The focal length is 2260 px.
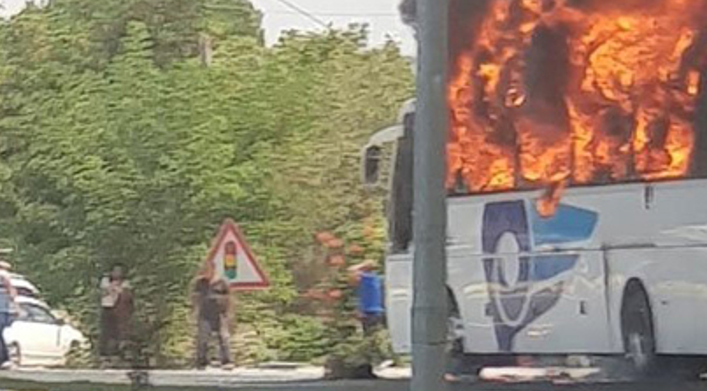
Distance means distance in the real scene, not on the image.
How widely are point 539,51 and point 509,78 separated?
1.38 ft

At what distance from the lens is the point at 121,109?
32.6 metres

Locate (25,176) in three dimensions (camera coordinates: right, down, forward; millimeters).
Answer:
(-5873, -347, 40648)

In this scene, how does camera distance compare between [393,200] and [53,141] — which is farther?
[53,141]

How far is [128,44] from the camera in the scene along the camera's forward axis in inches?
1404

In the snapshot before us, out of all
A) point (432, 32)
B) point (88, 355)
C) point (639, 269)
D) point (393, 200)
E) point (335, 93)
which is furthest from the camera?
point (335, 93)

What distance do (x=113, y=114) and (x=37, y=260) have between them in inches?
305

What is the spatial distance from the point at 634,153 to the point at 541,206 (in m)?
1.50

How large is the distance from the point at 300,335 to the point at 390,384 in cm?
1061

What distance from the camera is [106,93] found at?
33585 mm

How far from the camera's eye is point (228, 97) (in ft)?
115

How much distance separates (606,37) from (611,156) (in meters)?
1.25

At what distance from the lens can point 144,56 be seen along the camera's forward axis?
3472 centimetres

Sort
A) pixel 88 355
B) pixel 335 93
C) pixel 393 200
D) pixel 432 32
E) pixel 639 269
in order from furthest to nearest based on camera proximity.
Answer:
pixel 335 93 > pixel 88 355 > pixel 393 200 > pixel 639 269 > pixel 432 32

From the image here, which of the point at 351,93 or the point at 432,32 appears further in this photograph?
the point at 351,93

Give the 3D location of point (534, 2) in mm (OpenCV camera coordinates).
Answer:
(1798, -1921, 22410)

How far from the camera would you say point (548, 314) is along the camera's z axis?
882 inches

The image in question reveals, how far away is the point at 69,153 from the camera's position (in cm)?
3308

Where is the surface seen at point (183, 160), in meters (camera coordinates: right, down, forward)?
(-2.42, -0.50, 32.22)

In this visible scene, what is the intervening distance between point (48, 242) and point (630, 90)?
19.7 metres

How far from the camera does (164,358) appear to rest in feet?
98.6

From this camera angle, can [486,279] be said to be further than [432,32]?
Yes

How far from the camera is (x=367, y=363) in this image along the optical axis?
83.9 ft
